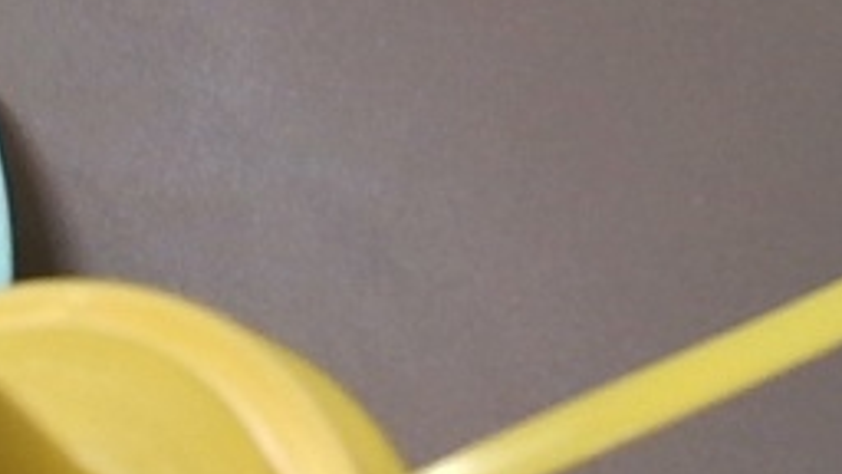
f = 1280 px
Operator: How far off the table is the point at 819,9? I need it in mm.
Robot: 0
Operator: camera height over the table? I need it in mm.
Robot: 214
